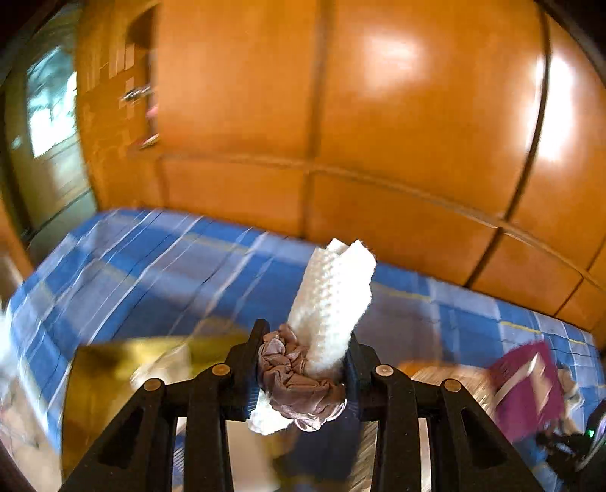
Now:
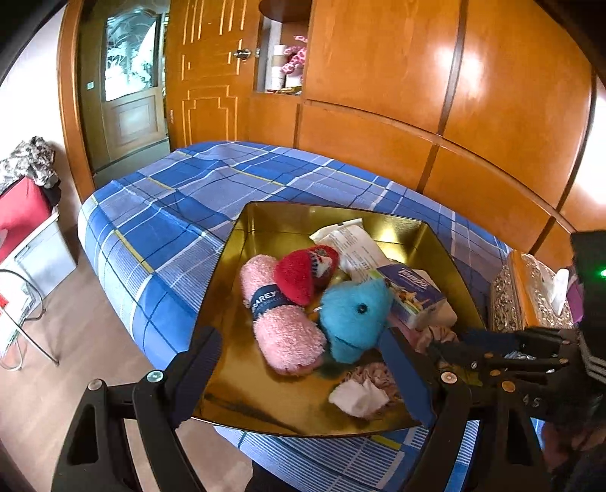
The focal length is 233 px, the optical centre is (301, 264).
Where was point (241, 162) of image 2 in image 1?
[108, 250]
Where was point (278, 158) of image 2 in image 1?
[142, 233]
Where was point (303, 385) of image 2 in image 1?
out of view
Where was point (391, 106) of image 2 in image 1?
[243, 137]
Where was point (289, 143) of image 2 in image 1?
[161, 203]
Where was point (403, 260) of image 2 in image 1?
hidden
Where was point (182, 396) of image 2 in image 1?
on the gripper
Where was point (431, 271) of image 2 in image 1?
hidden
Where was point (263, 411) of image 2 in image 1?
out of view
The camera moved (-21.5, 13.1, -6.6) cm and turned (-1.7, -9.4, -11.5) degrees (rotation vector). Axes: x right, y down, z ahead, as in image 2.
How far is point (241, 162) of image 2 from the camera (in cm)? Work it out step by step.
Match in image 1: (108, 250)
Lens distortion: too large to triangulate
Depth by eye ~ 54.4 cm
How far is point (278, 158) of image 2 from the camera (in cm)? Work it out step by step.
Match in image 1: (142, 233)
Lens distortion: too large to triangulate
Depth by eye ~ 58.5 cm
